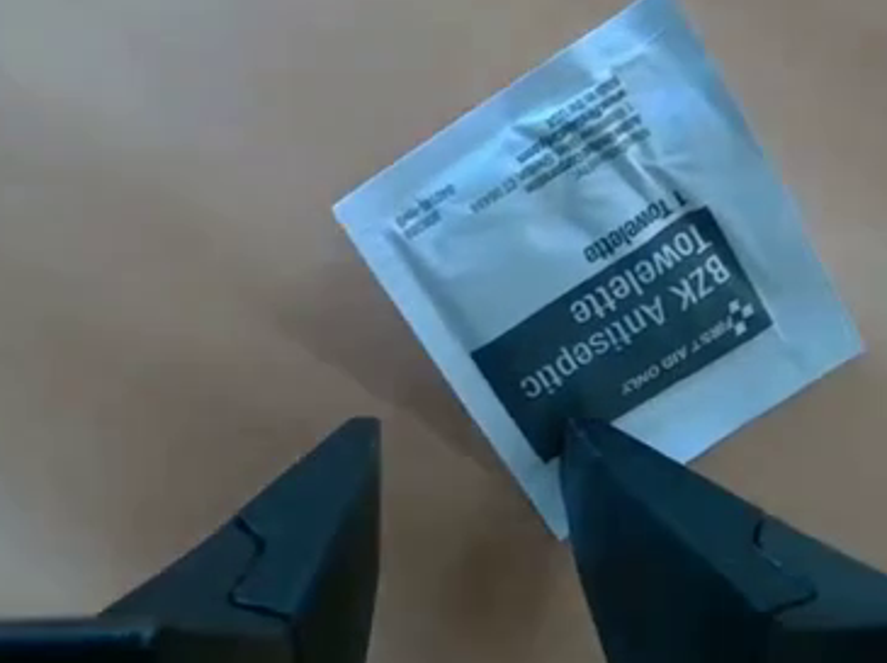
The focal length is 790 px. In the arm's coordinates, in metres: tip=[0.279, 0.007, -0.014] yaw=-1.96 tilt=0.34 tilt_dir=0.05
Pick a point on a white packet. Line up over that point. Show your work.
White packet: at (579, 239)
Going straight down, the gripper lands at: (484, 448)
Offset right in the picture ~ 0.012 m
Offset up in the picture ~ 0.029 m
Picture right, in the arm's axes = (cos(yaw), sin(yaw)) = (cos(-1.96), sin(-1.96)) = (-0.379, -0.925)
Picture up, in the arm's axes = (-sin(yaw), cos(yaw)) = (0.925, -0.379)
Move = offset right * picture right + offset up * picture up = 0.012 * (-0.379, -0.925) + 0.029 * (0.925, -0.379) = (0.022, -0.022) m
New position = tip + move = (0.279, 0.007) + (0.022, -0.022) = (0.301, -0.015) m
Distance to move = sqrt(0.022**2 + (-0.022)**2) = 0.031 m
Lined up to begin with (within 0.02 m)? 0.031 >= 0.02, so no
